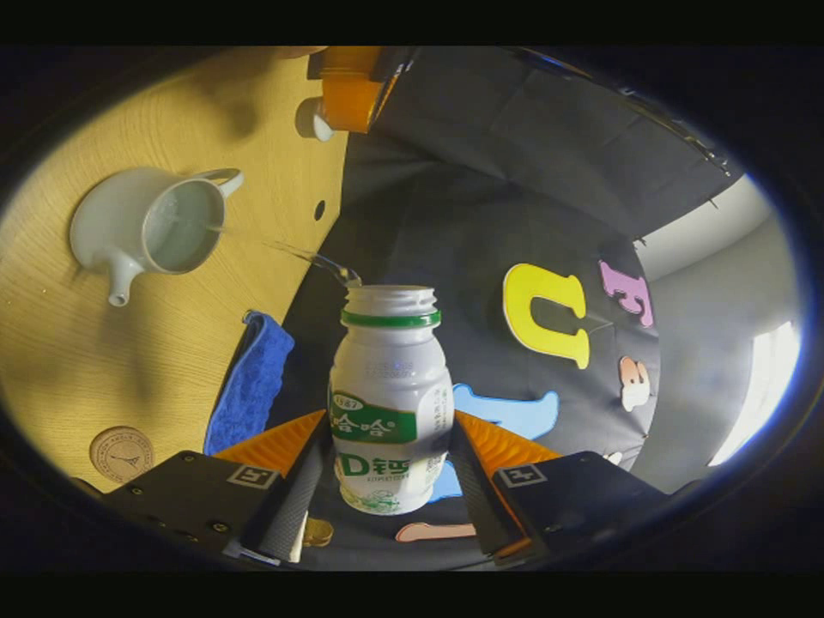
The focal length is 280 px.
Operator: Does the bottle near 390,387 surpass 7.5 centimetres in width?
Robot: nope
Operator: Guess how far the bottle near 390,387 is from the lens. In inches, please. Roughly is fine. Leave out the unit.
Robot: 4
